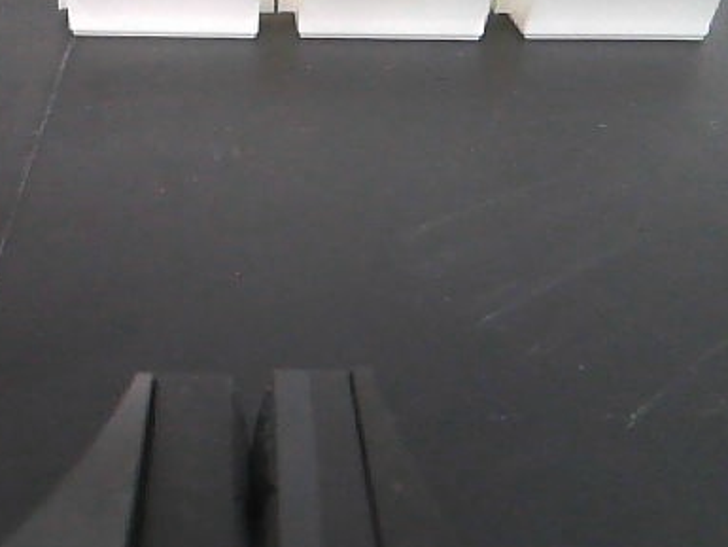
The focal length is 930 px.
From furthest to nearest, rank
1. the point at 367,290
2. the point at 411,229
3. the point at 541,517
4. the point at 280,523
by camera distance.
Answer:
1. the point at 411,229
2. the point at 367,290
3. the point at 541,517
4. the point at 280,523

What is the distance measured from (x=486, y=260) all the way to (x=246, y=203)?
117 mm

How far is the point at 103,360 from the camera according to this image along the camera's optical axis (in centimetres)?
35.0

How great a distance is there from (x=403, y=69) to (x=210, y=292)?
0.880ft

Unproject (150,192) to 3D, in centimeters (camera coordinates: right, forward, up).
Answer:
(-10.5, 45.2, 4.0)

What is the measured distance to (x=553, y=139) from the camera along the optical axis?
0.538 meters

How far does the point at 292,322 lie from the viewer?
0.380 meters

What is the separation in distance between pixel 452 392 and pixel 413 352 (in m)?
0.024

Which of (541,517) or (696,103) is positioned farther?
(696,103)

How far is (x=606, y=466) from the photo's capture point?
0.336 meters

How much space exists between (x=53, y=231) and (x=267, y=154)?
0.128m

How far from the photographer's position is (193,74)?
22.48 inches

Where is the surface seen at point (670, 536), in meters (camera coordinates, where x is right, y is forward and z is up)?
(0.094, 0.315, -0.081)

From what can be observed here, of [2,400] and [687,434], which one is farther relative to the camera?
[687,434]

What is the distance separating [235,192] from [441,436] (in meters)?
0.180

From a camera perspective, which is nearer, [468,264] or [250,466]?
[250,466]

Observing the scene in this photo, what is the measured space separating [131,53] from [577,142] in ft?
0.928

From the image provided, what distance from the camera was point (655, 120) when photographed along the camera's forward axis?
567mm

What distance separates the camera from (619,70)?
2.050 feet

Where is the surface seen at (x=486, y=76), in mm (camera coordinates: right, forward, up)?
(78, 603, 126)

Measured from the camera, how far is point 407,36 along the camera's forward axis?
0.645 meters

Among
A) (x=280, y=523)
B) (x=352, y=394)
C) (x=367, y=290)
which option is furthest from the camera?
(x=367, y=290)

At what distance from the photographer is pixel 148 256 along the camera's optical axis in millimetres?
408
